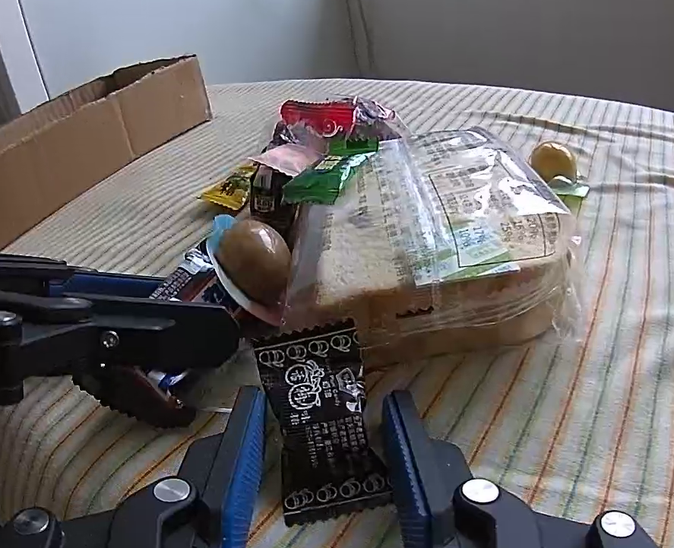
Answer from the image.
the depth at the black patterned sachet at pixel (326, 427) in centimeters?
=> 10.9 centimetres
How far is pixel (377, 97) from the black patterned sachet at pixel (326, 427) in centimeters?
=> 31.9 centimetres
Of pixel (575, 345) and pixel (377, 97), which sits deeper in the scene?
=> Pixel (377, 97)
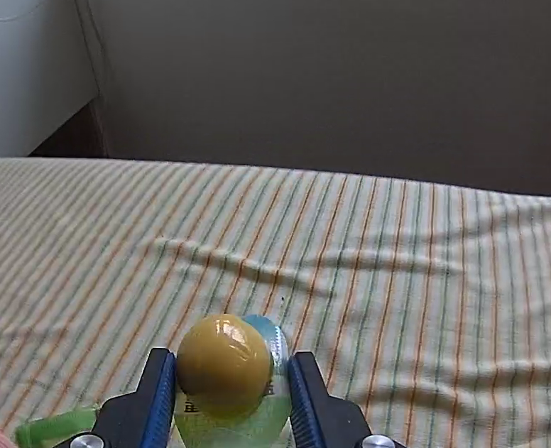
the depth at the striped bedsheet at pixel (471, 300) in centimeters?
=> 19.3 centimetres
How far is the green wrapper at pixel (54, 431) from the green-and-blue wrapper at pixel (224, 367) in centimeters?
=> 10.1 centimetres
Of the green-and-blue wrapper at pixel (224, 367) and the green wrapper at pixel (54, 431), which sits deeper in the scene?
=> The green wrapper
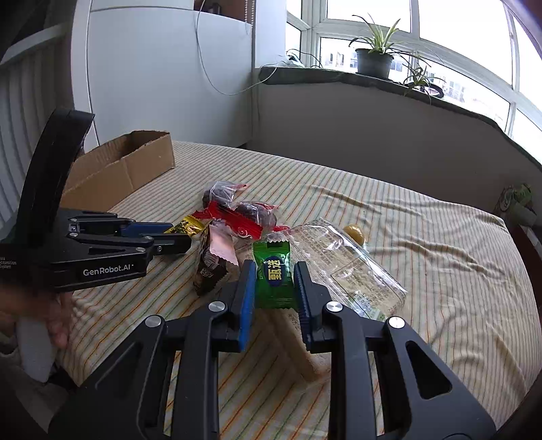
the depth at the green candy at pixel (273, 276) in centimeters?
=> 11.5 centimetres
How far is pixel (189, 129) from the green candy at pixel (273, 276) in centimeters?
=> 55.3 centimetres
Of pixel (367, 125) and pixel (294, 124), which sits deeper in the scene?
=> Pixel (294, 124)
